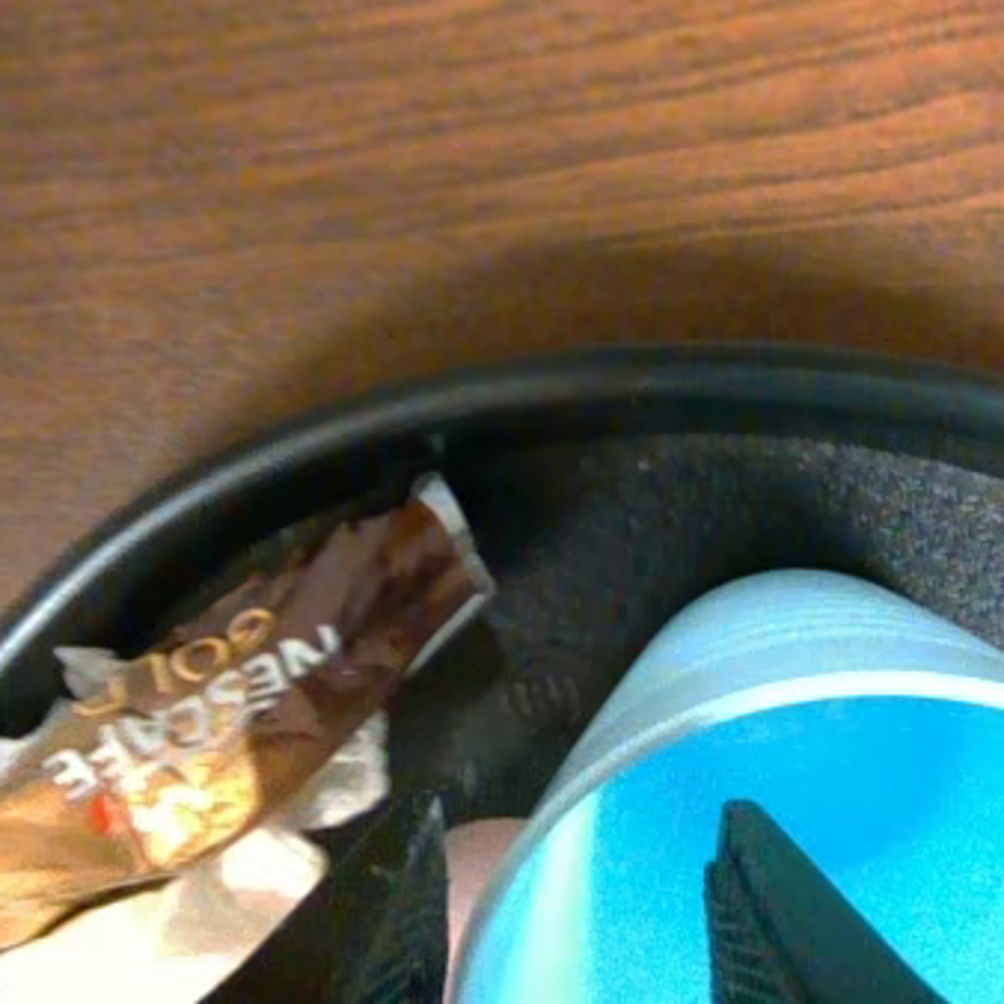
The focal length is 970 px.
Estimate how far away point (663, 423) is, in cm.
15.4
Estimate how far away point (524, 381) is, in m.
0.148
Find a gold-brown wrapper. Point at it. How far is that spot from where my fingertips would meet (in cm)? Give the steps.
Where the fingertips would meet: at (568, 844), depth ≈ 9.5 cm
Gold-brown wrapper: at (167, 761), depth ≈ 14.2 cm
Ahead = object depth − fingertip depth = 14.2 − 9.5 = 4.7 cm
Right of the fingertips ≈ -5.9 cm
Down from the fingertips ≈ 0.5 cm
Straight-line distance = √(ahead² + right² + down²) = √(4.7² + (-5.9)² + 0.5²) = 7.6 cm
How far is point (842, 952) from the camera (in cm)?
6.3
